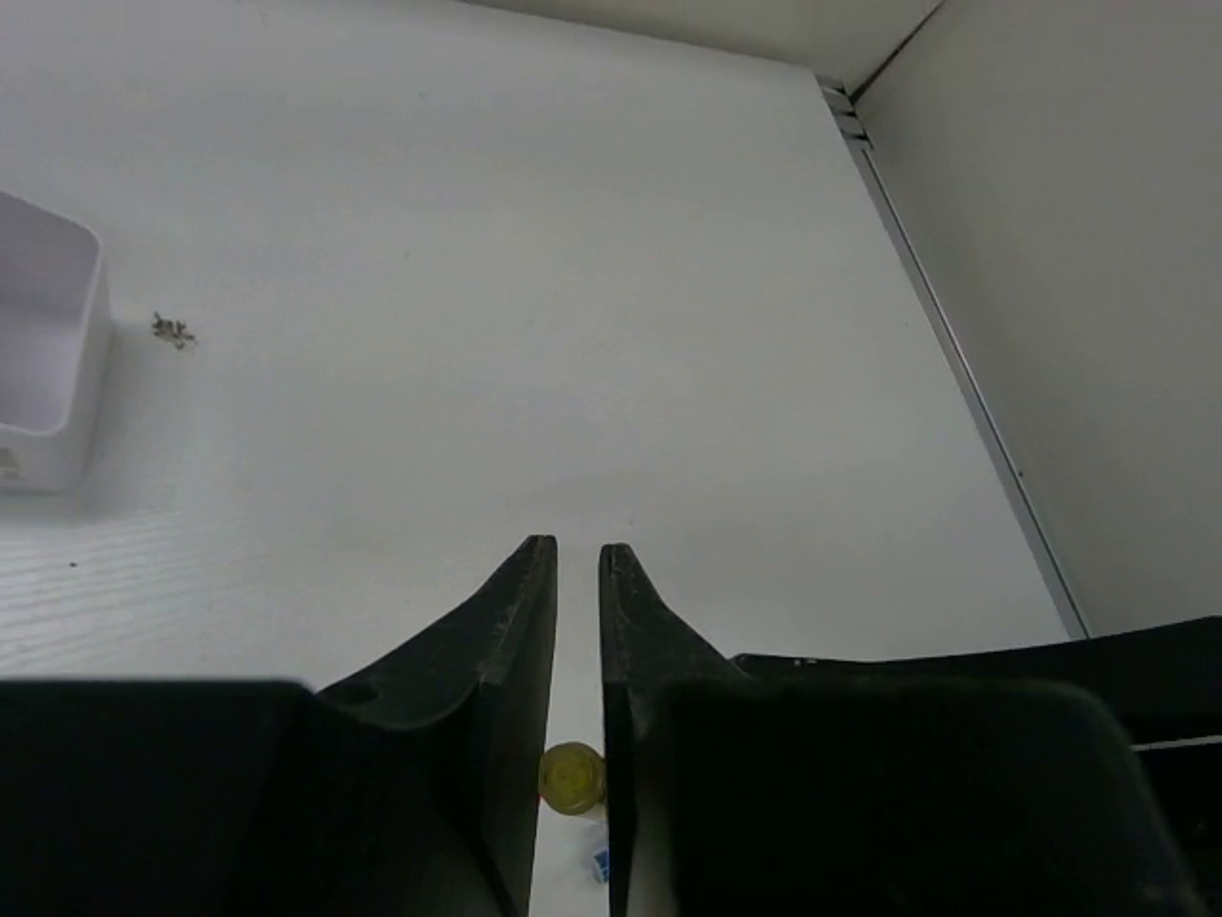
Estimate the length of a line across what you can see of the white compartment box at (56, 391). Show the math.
Physical size ≈ 11.3 cm
Endpoints: (56, 213), (56, 491)
Size in pixels = 491 - 213 = 278 px
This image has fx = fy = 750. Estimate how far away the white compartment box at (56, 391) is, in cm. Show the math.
Depth = focal length × physical size / size in pixels = 750 × 11.3 / 278 = 30.5 cm
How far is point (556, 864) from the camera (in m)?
0.369
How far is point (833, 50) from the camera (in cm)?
75.3
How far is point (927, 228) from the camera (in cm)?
80.4
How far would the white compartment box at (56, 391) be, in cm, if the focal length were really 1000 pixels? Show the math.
Depth = focal length × physical size / size in pixels = 1000 × 11.3 / 278 = 40.6 cm
